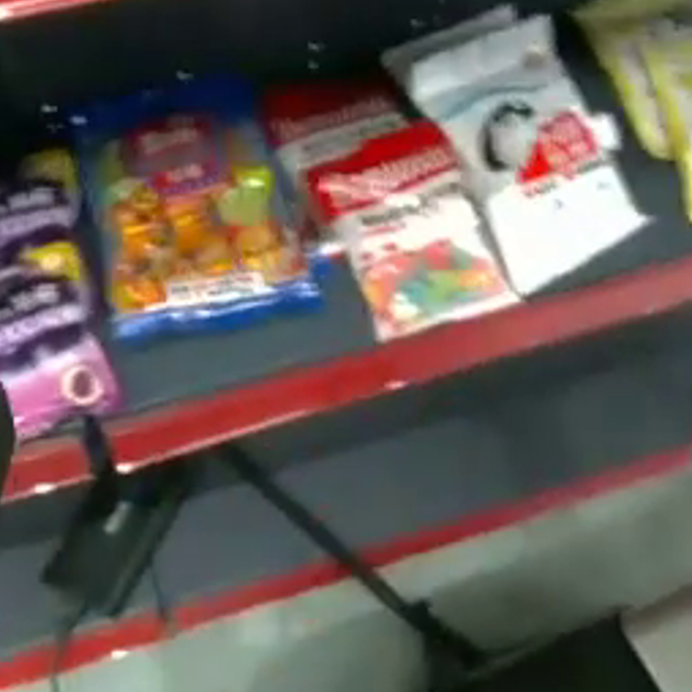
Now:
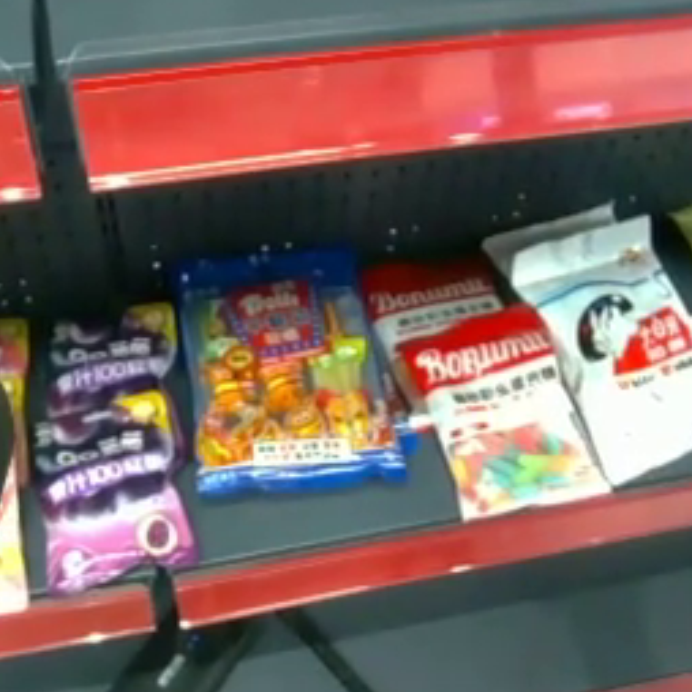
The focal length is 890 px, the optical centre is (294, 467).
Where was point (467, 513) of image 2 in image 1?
[383, 335]
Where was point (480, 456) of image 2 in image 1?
[392, 277]
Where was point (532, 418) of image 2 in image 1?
[441, 234]
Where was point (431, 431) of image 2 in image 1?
[342, 257]
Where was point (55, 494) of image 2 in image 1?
out of view
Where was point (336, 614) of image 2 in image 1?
[269, 445]
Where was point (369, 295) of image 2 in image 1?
[269, 123]
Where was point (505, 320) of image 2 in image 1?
[408, 137]
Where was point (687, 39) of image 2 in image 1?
out of view
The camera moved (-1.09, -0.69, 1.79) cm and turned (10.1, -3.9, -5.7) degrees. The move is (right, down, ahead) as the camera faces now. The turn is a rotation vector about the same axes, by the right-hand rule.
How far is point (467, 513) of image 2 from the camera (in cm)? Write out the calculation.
Same point in image 1: (383, 335)
Lens distortion: small
Corrected for the turn = (383, 335) rotated by (-10.1, 3.9, 5.7) degrees = (449, 505)
Disparity in x = 449 - 467 = -18 px
Pixels from centre = 449 - 294 = 155 px
Depth = (focal length · move right - pixels from centre · move ahead) / disparity = (890 · (-1.09) - 155 · 1.79) / (-18) = (-970.1 - 277.45) / (-18) = -1247.55 / (-18) = 69.3 cm
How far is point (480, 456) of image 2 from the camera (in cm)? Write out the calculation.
Same point in image 1: (392, 277)
Lens distortion: small
Corrected for the turn = (392, 277) rotated by (-10.1, 3.9, 5.7) degrees = (462, 449)
Disparity in x = 462 - 480 = -18 px
Pixels from centre = 462 - 294 = 168 px
Depth = (focal length · move right - pixels from centre · move ahead) / disparity = (890 · (-1.09) - 168 · 1.79) / (-18) = (-970.1 - 300.72) / (-18) = -1270.82 / (-18) = 70.6 cm
